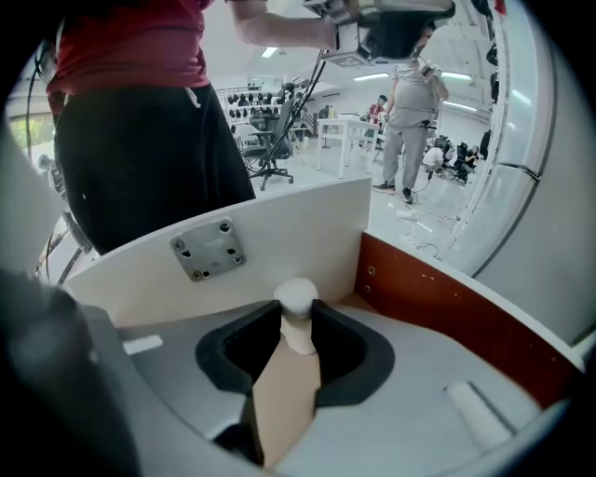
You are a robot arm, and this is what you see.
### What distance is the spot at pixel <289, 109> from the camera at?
123.3 cm.

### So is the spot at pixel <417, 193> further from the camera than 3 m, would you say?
No.

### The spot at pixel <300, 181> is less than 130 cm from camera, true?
No.

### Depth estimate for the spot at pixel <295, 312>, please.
10.3 cm.

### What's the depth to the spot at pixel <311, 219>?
12.1 cm.

